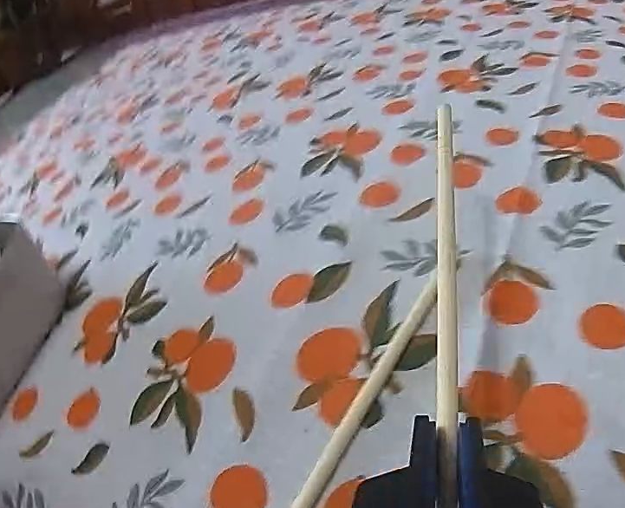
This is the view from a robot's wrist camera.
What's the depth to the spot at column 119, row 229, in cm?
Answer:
34.0 cm.
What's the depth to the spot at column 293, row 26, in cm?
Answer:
58.2 cm.
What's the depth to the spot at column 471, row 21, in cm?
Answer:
44.6 cm.
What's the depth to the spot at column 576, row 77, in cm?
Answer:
31.4 cm.
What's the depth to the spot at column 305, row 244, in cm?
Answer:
25.9 cm.
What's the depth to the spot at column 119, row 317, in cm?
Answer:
26.9 cm.
